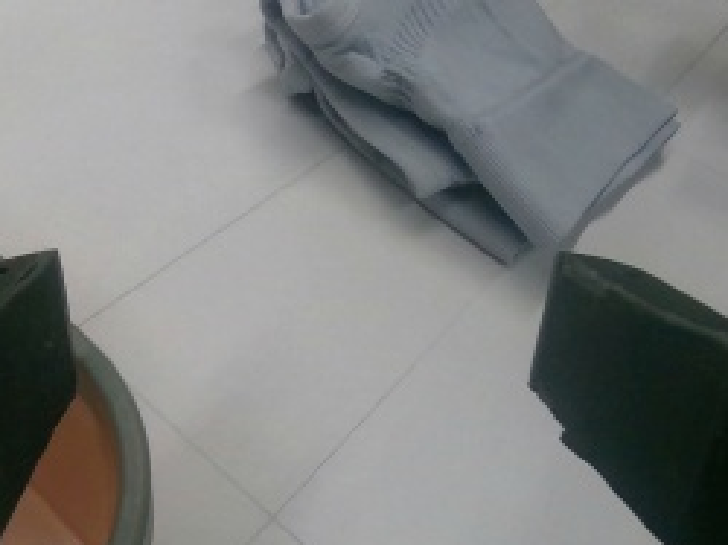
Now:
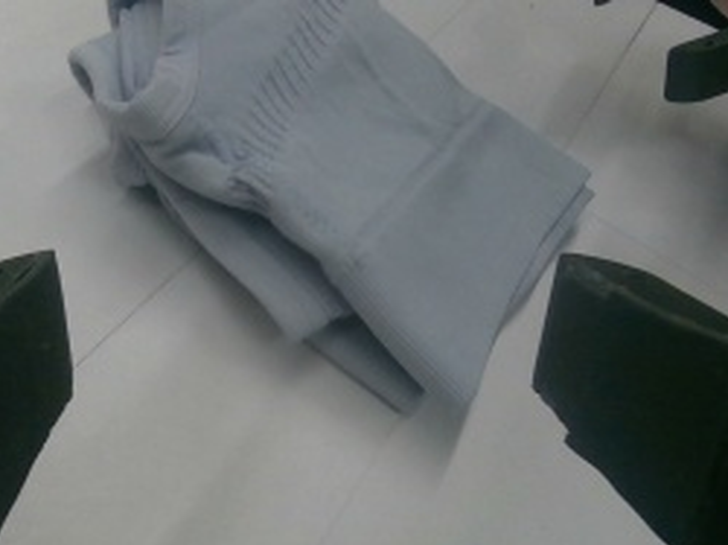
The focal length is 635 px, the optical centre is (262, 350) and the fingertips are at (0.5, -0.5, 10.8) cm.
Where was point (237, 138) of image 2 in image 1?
[387, 47]
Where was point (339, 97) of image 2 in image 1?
[464, 32]
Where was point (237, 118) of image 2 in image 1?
[388, 33]
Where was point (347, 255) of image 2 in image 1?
[470, 123]
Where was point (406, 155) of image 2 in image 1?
[517, 77]
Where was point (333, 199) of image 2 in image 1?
[459, 92]
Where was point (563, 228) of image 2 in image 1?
[650, 151]
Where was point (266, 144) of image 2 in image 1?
[409, 51]
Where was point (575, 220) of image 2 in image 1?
[661, 146]
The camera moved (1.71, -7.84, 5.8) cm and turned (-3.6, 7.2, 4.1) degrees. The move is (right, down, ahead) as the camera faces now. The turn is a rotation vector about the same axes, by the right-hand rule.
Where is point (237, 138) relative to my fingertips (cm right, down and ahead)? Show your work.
Match in image 1: (387, 47)
Lens distortion: small
With the camera's turn undone = (387, 47) rotated by (3.6, -7.2, -4.1) degrees = (285, -4)
Shift in y = -4 − 138 = -142 px
Pixels from centre = -4 − 350 = -354 px
Depth = (focal length × move down − pixels from centre × move ahead) ÷ shift = (635 × (-7.84) − (-354) × 5.8) ÷ (-142) = (-4978.4 − (-2053.2)) ÷ (-142) = -2925.2 ÷ (-142) = 20.6 cm
Right of the camera = (x − centre x) × depth ÷ focal length = (237 − 262) × 20.6 ÷ 635 = -0.8 cm
Down from the camera = (y − centre y) × depth ÷ focal length = (138 − 350) × 20.6 ÷ 635 = -6.9 cm
From the fingertips = (right, down, depth) − fingertips = (-0.8, -6.9, 20.6) − (0.5, -0.5, 10.8) = (-1.3, -6.4, 9.8) cm
Between the fingers? no
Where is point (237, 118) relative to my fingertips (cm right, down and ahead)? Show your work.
Match in image 1: (388, 33)
Lens distortion: small
With the camera's turn undone = (388, 33) rotated by (3.6, -7.2, -4.1) degrees = (285, -19)
Shift in y = -19 − 118 = -137 px
Pixels from centre = -19 − 350 = -369 px
Depth = (focal length × move down − pixels from centre × move ahead) ÷ shift = (635 × (-7.84) − (-369) × 5.8) ÷ (-137) = (-4978.4 − (-2140.2)) ÷ (-137) = -2838.2 ÷ (-137) = 20.7 cm
Right of the camera = (x − centre x) × depth ÷ focal length = (237 − 262) × 20.7 ÷ 635 = -0.8 cm
Down from the camera = (y − centre y) × depth ÷ focal length = (118 − 350) × 20.7 ÷ 635 = -7.6 cm
From the fingertips = (right, down, depth) − fingertips = (-0.8, -7.6, 20.7) − (0.5, -0.5, 10.8) = (-1.3, -7.1, 9.9) cm
Between the fingers? no
